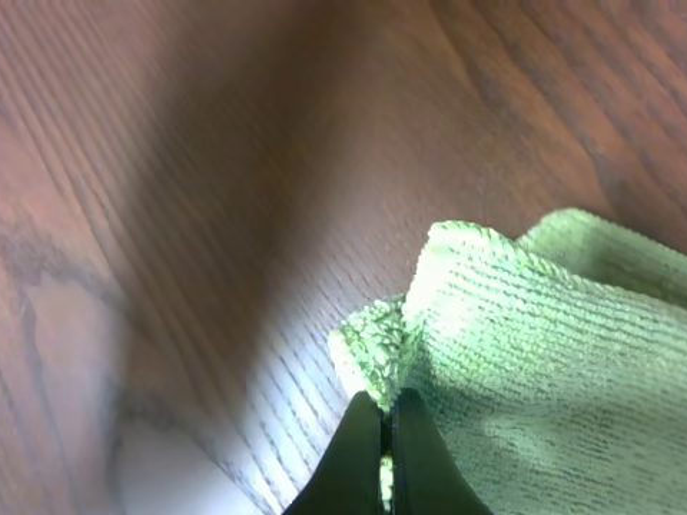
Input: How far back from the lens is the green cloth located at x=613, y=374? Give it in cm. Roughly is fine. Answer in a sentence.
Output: The green cloth located at x=613, y=374 sits 15 centimetres from the camera.
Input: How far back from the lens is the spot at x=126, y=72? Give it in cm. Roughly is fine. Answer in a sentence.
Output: The spot at x=126, y=72 sits 24 centimetres from the camera.
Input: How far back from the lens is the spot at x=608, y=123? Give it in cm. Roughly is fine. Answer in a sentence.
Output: The spot at x=608, y=123 sits 17 centimetres from the camera.
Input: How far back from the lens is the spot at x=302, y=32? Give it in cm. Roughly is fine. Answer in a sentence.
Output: The spot at x=302, y=32 sits 21 centimetres from the camera.
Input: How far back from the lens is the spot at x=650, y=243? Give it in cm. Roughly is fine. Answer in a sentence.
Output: The spot at x=650, y=243 sits 16 centimetres from the camera.
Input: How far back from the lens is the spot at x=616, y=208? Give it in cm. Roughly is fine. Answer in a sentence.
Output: The spot at x=616, y=208 sits 17 centimetres from the camera.
